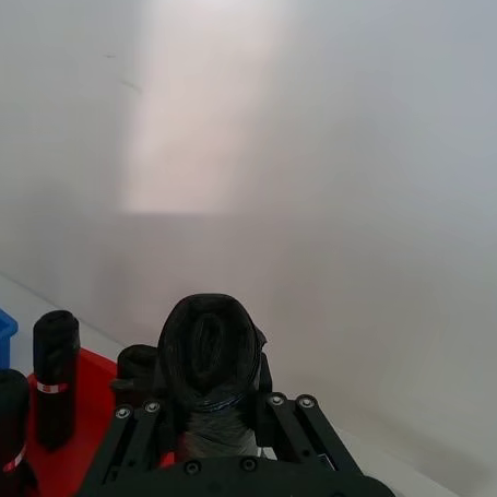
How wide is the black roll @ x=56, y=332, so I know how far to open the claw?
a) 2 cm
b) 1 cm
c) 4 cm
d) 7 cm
c) 4 cm
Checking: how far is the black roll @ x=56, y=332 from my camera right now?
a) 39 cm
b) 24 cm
a) 39 cm
